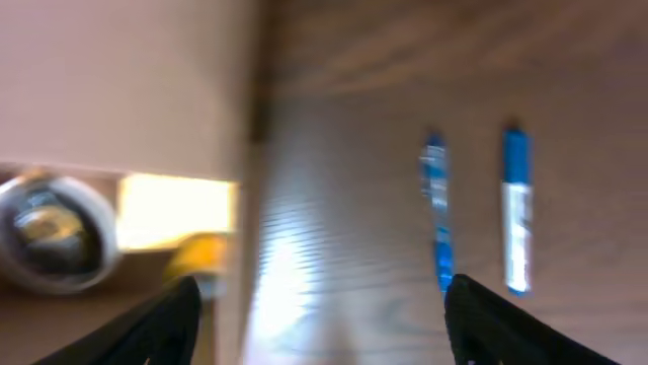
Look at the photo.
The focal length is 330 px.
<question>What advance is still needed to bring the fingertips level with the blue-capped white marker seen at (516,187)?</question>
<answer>147 millimetres.</answer>
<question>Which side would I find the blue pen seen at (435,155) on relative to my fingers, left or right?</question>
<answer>Right.</answer>
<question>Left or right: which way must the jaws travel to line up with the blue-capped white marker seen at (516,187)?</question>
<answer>Right.</answer>
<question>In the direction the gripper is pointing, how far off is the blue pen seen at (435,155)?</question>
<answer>159 millimetres.</answer>
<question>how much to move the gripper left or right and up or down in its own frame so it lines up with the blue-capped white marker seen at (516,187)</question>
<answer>Right by 144 millimetres / down by 33 millimetres.</answer>
